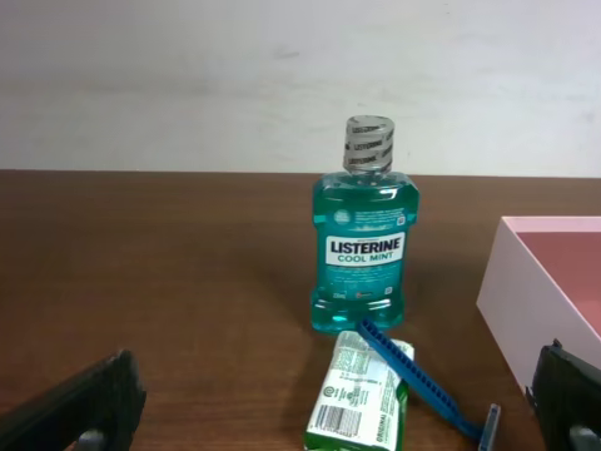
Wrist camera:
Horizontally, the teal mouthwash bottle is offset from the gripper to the right.
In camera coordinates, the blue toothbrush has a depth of 26cm.
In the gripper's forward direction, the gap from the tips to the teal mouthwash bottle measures 18cm.
